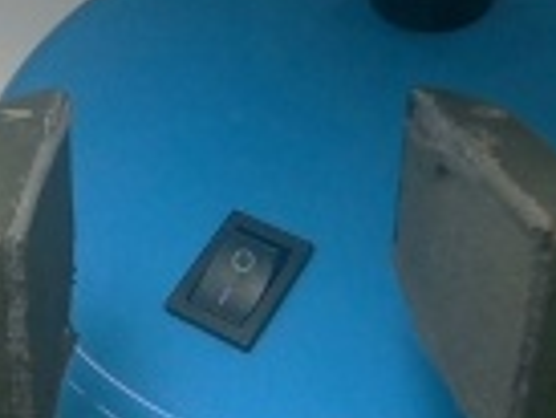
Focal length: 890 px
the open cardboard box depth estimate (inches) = Open cardboard box not found.
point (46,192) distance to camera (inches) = 3.5
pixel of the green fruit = Not in view.
